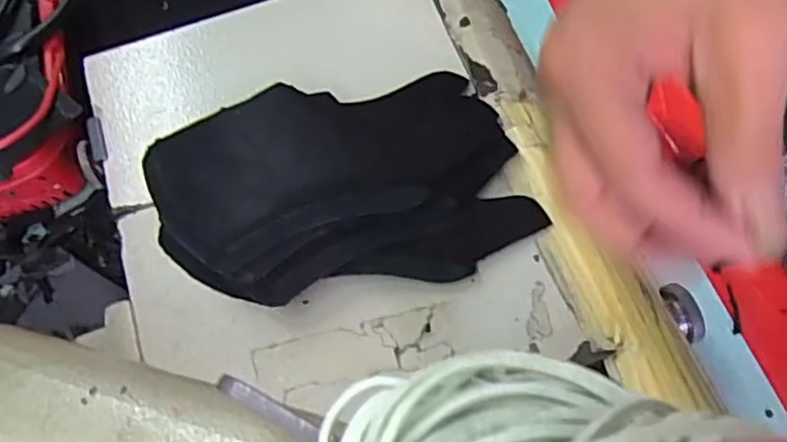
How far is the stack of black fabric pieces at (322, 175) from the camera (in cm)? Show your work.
Edge pixels: (151, 197), (516, 147)
Actual size ≈ 15.6 cm
Size in pixels = √((516 - 151)² + (197 - 147)²) = 368 px
Focal length ≈ 670 px
Distance = focal length × actual size / size in pixels = 670 × 15.6 / 368 = 28.4 cm
